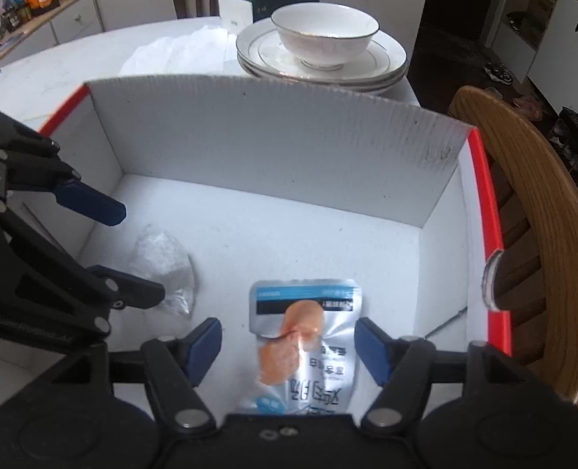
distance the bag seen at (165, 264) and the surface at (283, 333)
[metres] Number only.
0.087
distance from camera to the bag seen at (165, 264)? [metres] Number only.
0.201
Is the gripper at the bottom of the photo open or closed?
The gripper is open.
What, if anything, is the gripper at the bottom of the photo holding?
nothing
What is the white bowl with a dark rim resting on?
a stack of plates
